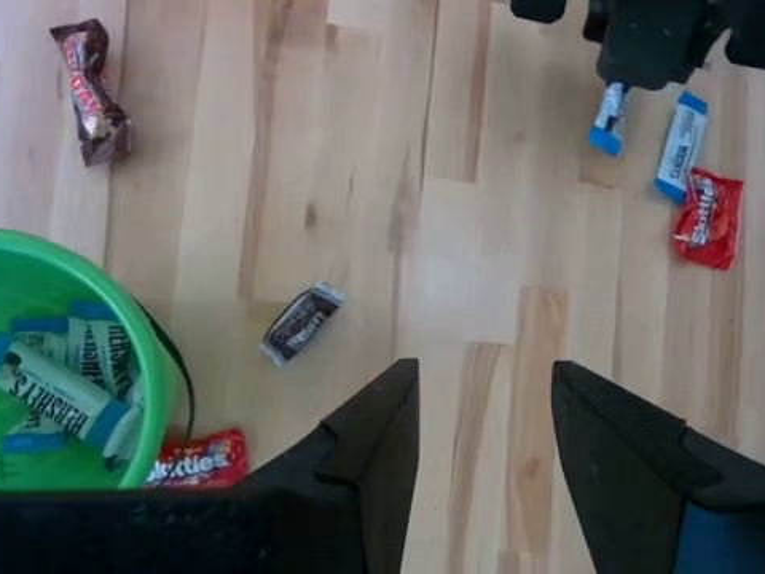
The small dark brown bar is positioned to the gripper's left.
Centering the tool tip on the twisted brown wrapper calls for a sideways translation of two hundred forty-nine millimetres left.
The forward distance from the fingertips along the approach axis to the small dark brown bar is two hundred forty-eight millimetres.
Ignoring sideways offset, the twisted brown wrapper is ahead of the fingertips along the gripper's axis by two hundred seventy millimetres.
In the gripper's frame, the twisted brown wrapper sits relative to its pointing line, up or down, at fifty-one millimetres up.
